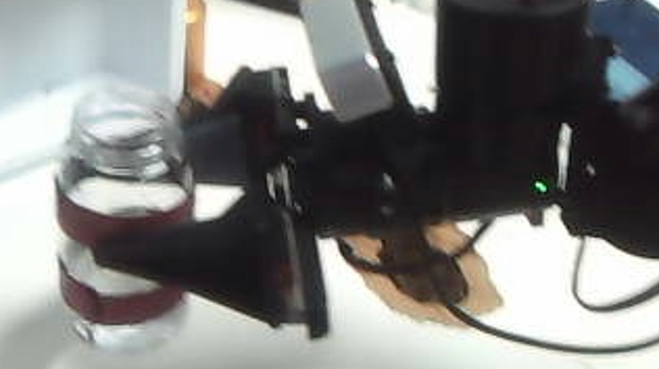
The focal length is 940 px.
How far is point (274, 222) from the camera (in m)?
0.382
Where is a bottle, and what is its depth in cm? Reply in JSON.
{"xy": [124, 180], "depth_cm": 40.0}
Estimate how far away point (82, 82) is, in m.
0.683
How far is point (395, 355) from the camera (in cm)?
54.7
